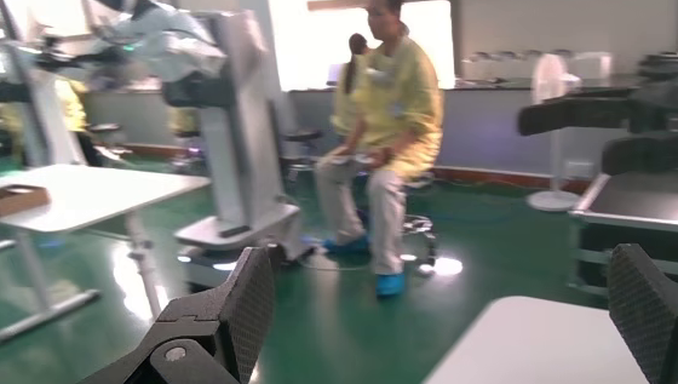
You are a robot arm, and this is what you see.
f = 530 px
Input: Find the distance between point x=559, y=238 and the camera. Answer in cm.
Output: About 271.1 cm.
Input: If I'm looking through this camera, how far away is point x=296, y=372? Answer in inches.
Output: Roughly 77.7 in.
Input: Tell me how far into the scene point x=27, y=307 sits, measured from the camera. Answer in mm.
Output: About 2766 mm from the camera.
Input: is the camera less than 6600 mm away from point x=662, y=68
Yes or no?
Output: Yes
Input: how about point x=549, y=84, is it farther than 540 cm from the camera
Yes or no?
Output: No
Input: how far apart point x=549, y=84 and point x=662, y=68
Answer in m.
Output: It's about 0.800 m.
